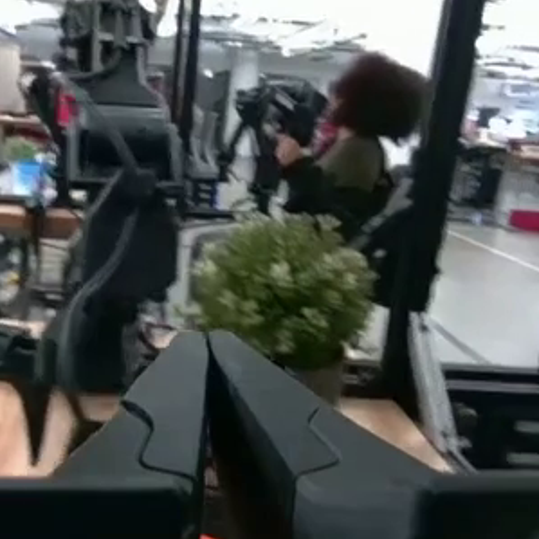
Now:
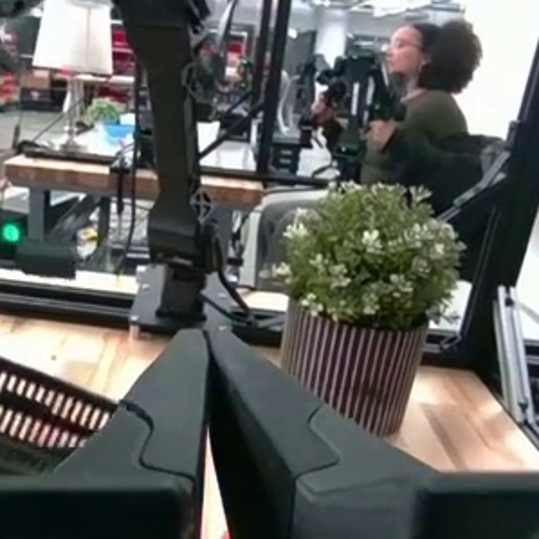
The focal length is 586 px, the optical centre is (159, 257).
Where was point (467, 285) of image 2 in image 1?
[383, 313]
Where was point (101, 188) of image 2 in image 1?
[16, 229]
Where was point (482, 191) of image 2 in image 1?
[390, 218]
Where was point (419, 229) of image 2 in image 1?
[329, 260]
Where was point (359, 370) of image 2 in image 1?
hidden
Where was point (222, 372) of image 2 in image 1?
on the gripper
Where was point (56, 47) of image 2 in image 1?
out of view
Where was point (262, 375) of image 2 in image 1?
on the gripper
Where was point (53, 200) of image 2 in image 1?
out of view
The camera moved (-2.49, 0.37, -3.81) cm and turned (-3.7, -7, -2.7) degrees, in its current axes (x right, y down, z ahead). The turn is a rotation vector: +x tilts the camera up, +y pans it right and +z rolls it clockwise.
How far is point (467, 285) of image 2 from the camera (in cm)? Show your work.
In image 1: (383, 313)
Lens distortion: small
With the camera's turn undone = (383, 313) rotated by (3.7, 7, 2.7) degrees = (466, 290)
Shift in y = 290 − 285 = 5 px, too small to triangulate
Estimated depth ≈ 70.6 cm
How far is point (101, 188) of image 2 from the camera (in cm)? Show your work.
In image 1: (16, 229)
Lens distortion: small
With the camera's turn undone = (16, 229) rotated by (3.7, 7, 2.7) degrees = (92, 187)
Shift in x = 92 − 101 = -9 px, too small to triangulate
Estimated depth ≈ 175.2 cm
